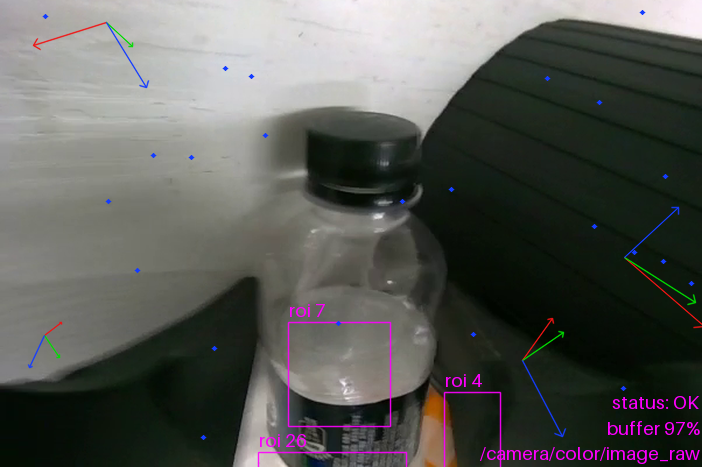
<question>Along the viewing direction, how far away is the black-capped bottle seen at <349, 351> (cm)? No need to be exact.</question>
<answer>Roughly 11 cm</answer>
